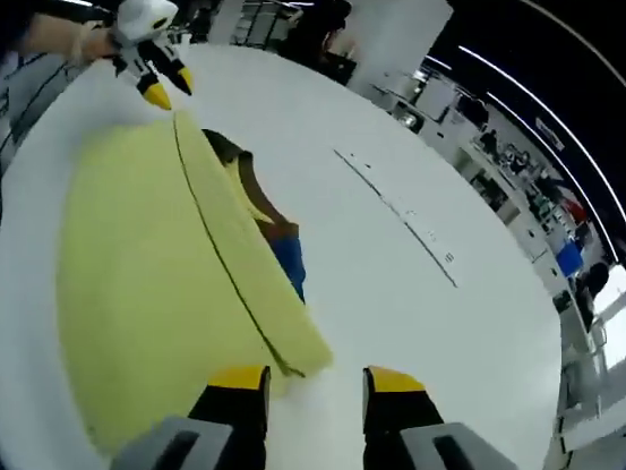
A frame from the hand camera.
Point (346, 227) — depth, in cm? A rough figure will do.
26
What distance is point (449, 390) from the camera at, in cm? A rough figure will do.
17
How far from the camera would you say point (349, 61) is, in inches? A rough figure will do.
76
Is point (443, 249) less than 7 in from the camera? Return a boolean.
false
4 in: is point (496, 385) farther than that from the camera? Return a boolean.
true
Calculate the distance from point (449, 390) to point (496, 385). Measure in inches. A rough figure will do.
4
